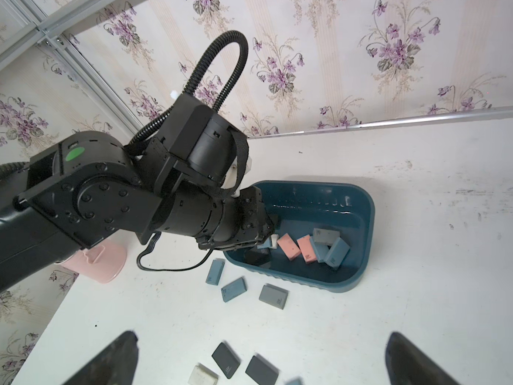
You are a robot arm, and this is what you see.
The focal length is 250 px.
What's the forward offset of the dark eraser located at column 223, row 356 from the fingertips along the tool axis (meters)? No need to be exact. It's 0.19 m.
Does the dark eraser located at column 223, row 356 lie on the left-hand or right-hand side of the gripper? My answer: left.
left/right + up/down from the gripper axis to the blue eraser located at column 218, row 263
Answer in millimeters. Shift 79 mm to the left and 231 mm down.
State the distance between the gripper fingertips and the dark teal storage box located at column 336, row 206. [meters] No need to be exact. Roughly 0.39 m.
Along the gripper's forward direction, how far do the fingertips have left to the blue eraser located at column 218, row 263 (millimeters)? Around 330 mm forward.
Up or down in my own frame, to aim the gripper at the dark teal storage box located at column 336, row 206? It's down.
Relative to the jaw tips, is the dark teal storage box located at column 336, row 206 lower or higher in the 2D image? In the 2D image, the dark teal storage box located at column 336, row 206 appears higher than the jaw tips.
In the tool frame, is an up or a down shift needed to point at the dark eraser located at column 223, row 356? To aim directly at the dark eraser located at column 223, row 356, the end effector must shift, in its own frame, down.
